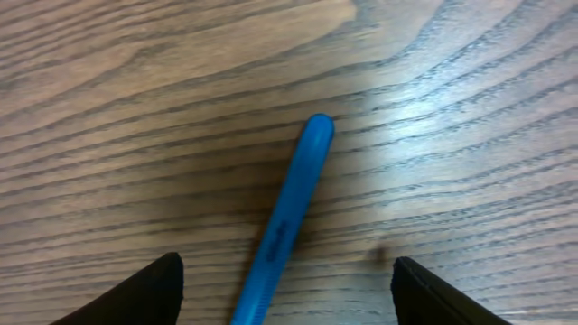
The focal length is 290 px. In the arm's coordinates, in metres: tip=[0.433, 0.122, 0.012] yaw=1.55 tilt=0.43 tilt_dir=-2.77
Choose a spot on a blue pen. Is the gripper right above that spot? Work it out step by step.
Blue pen: at (293, 208)
Spot straight below the gripper: (291, 258)
Error right in the image ≈ 0.001 m
Error up in the image ≈ 0.019 m
Image right, in the arm's axes = (cos(yaw), sin(yaw)) = (cos(1.55), sin(1.55)) = (0.021, 1.000)
Image up, in the arm's axes = (-sin(yaw), cos(yaw)) = (-1.000, 0.021)
Move = error right * image right + error up * image up = 0.001 * (0.021, 1.000) + 0.019 * (-1.000, 0.021) = (-0.019, 0.001) m
Target = tip + move = (0.433, 0.122) + (-0.019, 0.001) = (0.414, 0.123) m
Length of the move = sqrt((-0.019)^2 + 0.001^2) = 0.019 m
Lined up (within 0.02 m)? 0.019 < 0.02, so yes
